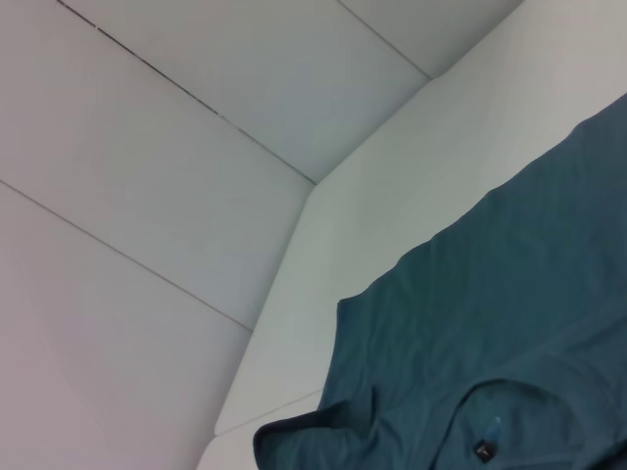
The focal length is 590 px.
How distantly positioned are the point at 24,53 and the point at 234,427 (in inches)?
30.00

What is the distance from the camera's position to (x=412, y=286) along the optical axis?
26.35 inches

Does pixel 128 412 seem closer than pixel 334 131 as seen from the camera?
Yes

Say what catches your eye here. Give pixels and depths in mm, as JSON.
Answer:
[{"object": "white panelled wall", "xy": [195, 146], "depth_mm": 1215}]

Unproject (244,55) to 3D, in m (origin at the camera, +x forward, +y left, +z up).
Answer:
(1.124, 0.140, 0.343)

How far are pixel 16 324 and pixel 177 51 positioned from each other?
583mm

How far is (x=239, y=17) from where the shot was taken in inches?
41.85

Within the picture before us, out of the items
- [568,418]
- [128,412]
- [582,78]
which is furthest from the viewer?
[128,412]

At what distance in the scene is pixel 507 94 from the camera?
756 mm

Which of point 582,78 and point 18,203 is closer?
point 582,78

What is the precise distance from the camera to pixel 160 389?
3.294ft

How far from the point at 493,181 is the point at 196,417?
655 millimetres

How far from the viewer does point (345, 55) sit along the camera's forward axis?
41.89 inches

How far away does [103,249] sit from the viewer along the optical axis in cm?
103.8

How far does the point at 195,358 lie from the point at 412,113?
58.0cm

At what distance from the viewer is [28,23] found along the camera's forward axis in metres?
1.106

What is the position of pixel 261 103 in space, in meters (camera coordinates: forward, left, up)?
(1.207, 0.117, 0.272)

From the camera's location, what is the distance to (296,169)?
133.5 centimetres
